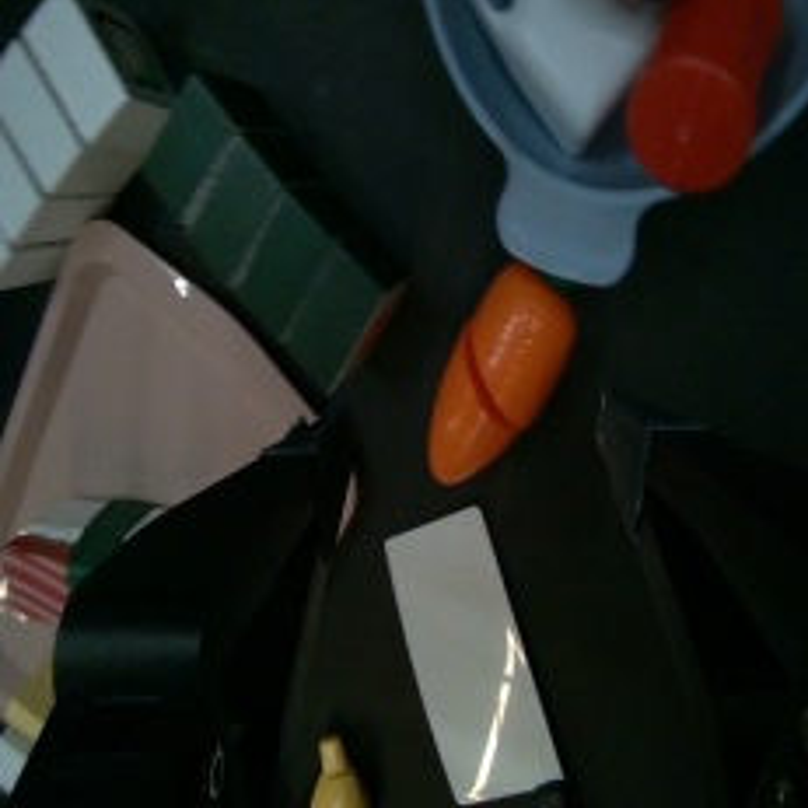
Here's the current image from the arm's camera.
Looking at the carrot at pixel (498, 379), how wide is it? Answer in millimetres. Answer in JSON. Answer: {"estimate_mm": 34}
Depth estimate for the white card at pixel (466, 652), please. Answer in millimetres. Answer in JSON. Answer: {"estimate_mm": 245}
Does the blue bowl at pixel (603, 176) or the carrot at pixel (498, 379) sit farther from the camera? Answer in JSON. Answer: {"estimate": "carrot"}
